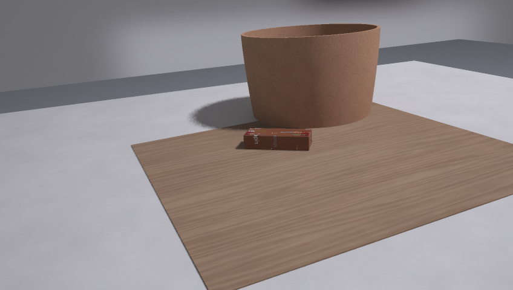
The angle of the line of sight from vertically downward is 70°.
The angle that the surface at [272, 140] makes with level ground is 90°.
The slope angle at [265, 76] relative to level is 85°.
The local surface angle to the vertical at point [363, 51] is 4°.
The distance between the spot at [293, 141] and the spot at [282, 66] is 115 mm.
